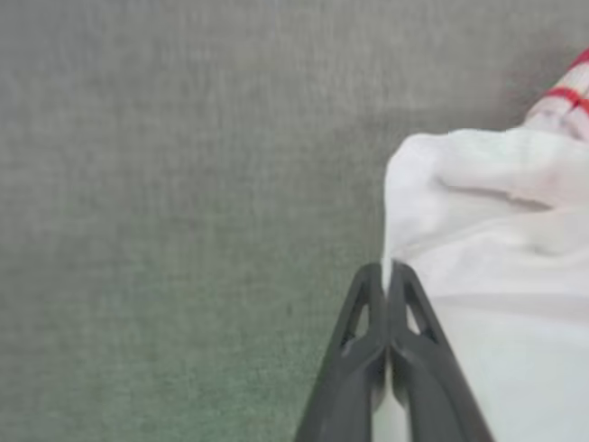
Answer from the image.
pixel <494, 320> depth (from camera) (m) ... 0.121
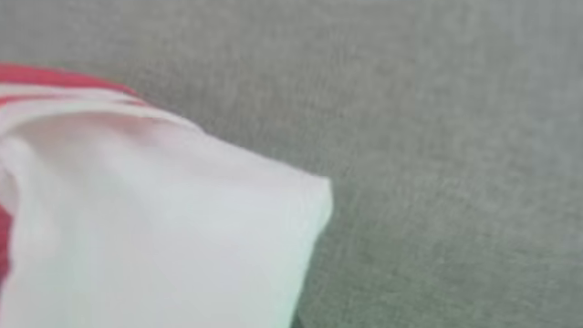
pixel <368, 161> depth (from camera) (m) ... 0.149
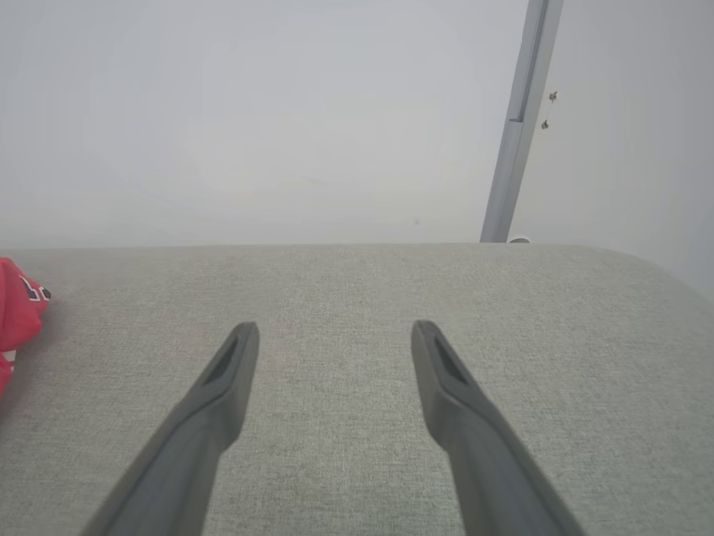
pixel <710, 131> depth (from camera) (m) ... 0.599
